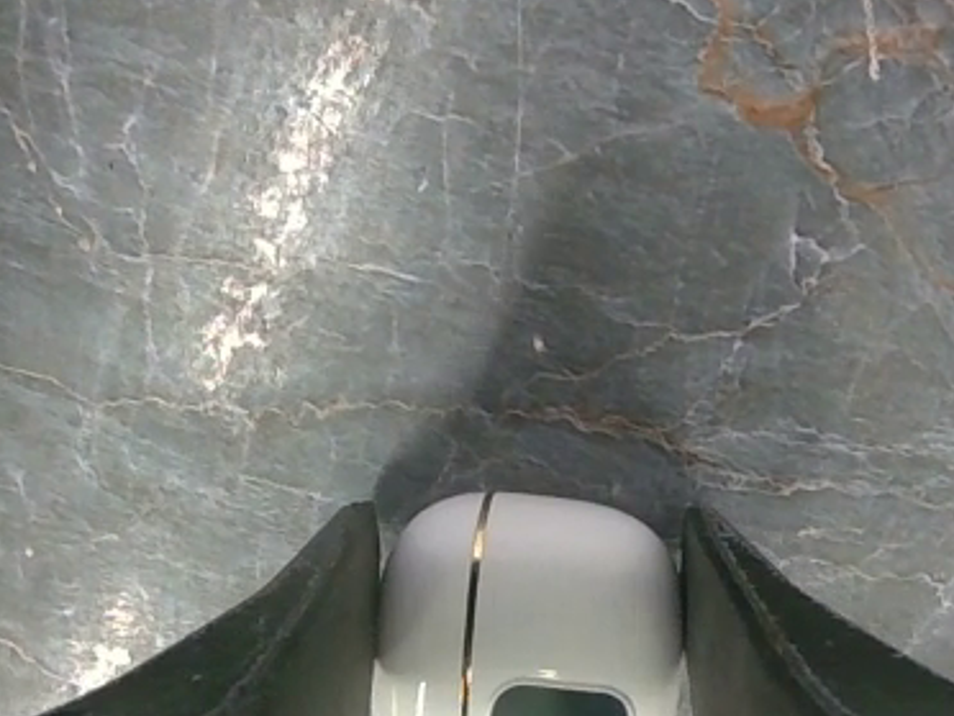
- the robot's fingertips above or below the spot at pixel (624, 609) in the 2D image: above
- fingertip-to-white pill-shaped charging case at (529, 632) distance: 1.8cm
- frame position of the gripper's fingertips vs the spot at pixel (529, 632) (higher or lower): higher
